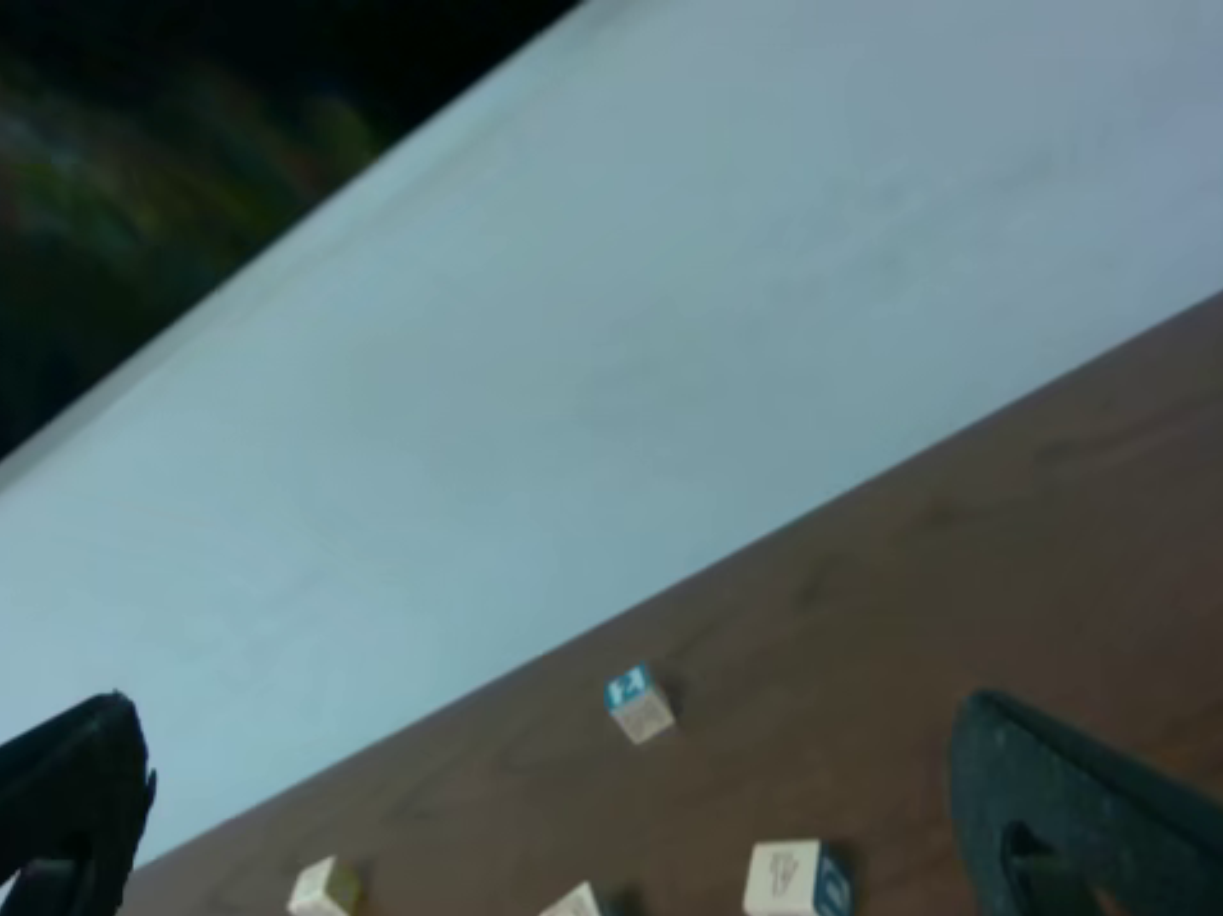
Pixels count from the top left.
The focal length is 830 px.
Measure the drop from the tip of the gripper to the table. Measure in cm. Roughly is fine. The drop is 26 centimetres.
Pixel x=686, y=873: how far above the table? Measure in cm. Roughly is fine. Its height is 0 centimetres.
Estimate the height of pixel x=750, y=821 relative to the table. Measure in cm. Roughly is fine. It's 0 centimetres up.
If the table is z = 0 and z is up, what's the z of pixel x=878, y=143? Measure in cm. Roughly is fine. It's 20 centimetres up.
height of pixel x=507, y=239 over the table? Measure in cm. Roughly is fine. Its height is 28 centimetres.
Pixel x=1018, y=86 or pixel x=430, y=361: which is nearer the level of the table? Pixel x=1018, y=86 is lower.
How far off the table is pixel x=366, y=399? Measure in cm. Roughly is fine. Its height is 25 centimetres.
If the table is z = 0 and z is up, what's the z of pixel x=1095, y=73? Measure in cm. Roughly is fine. Its height is 16 centimetres.
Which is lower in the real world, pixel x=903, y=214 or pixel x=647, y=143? Pixel x=903, y=214 is lower.
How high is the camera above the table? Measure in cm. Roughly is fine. The camera is at 31 centimetres.
